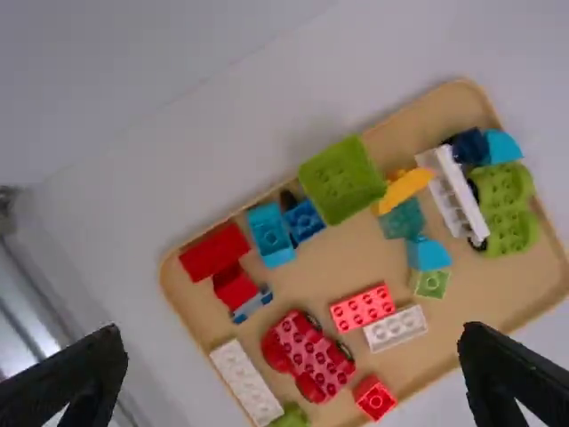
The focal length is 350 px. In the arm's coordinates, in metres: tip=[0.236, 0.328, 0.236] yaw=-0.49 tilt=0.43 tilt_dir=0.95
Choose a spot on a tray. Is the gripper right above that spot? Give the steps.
Tray: pixel (504, 293)
Where the gripper would land: (279, 244)
Error right in the image ≈ 0.249 m
Error up in the image ≈ -0.060 m
Image right, in the arm's axes = (cos(yaw), sin(yaw)) = (cos(-0.49), sin(-0.49)) = (0.882, -0.471)
Image up, in the arm's axes = (-sin(yaw), cos(yaw)) = (0.471, 0.882)
Move = error right × image right + error up × image up = 0.249 × (0.882, -0.471) + (-0.060) × (0.471, 0.882) = (0.191, -0.170) m
Target = tip + move = (0.236, 0.328) + (0.191, -0.170) = (0.427, 0.158) m
Length of the move = √(0.191² + (-0.170)²) = 0.256 m
Lined up (within 0.02 m)? 0.256 ≥ 0.02, so no
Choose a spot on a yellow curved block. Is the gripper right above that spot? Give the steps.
Yellow curved block: pixel (410, 182)
Where the gripper would land: (279, 244)
Error right in the image ≈ 0.126 m
Error up in the image ≈ 0.059 m
Image right, in the arm's axes = (cos(yaw), sin(yaw)) = (cos(-0.49), sin(-0.49)) = (0.882, -0.471)
Image up, in the arm's axes = (-sin(yaw), cos(yaw)) = (0.471, 0.882)
Move = error right × image right + error up × image up = 0.126 × (0.882, -0.471) + 0.059 × (0.471, 0.882) = (0.139, -0.007) m
Target = tip + move = (0.236, 0.328) + (0.139, -0.007) = (0.375, 0.321) m
Length of the move = √(0.139² + (-0.007)²) = 0.139 m
Lined up (within 0.02 m)? 0.139 ≥ 0.02, so no
